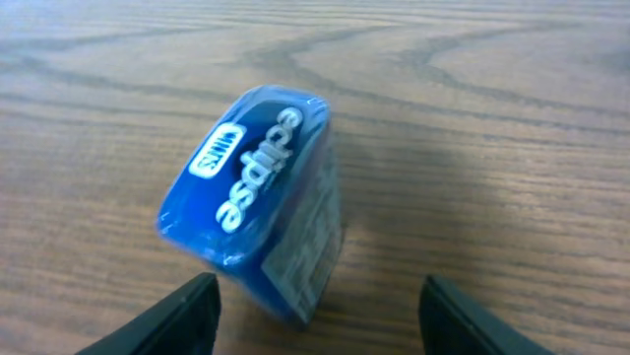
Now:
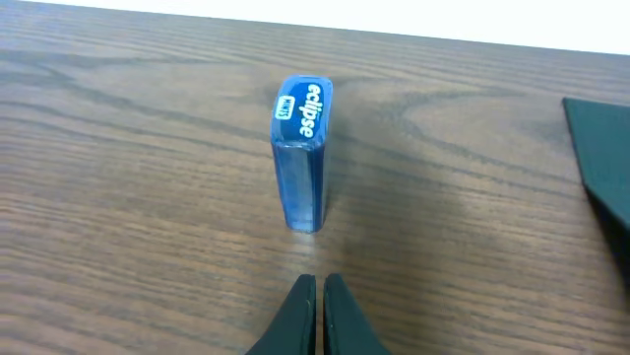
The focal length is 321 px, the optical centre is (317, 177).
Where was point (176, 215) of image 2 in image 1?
[157, 200]
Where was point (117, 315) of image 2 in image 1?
[82, 328]
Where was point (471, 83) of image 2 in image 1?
[509, 19]
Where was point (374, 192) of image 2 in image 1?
[402, 153]
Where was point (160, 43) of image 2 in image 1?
[142, 18]
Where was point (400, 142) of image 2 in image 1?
[428, 92]
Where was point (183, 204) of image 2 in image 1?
[165, 187]
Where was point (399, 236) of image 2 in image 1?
[440, 204]
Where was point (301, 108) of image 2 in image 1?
moved
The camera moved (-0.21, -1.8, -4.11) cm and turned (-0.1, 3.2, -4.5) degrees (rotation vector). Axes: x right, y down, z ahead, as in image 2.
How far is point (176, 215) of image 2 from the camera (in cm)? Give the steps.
In image 1: (157, 200)
Lens distortion: small
With the camera's turn undone = (157, 200) rotated by (0.1, -3.2, 4.5) degrees = (133, 186)
Disparity in x = 133 - 176 = -43 px
Pixels from centre = 133 - 317 = -184 px
Depth = (focal length * move right - pixels from centre * move ahead) / disparity = (321 * (-0.21) - (-184) * (-4.11)) / (-43) = (-67.41 - 756.24) / (-43) = -823.65 / (-43) = 19.2 cm
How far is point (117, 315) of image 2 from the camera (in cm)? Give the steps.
In image 1: (82, 328)
Lens distortion: small
With the camera's turn undone = (82, 328) rotated by (0.1, -3.2, 4.5) degrees = (42, 314)
Disparity in x = 42 - 117 = -75 px
Pixels from centre = 42 - 317 = -275 px
Depth = (focal length * move right - pixels from centre * move ahead) / disparity = (321 * (-0.21) - (-275) * (-4.11)) / (-75) = (-67.41 - 1130.25) / (-75) = -1197.66 / (-75) = 16.0 cm
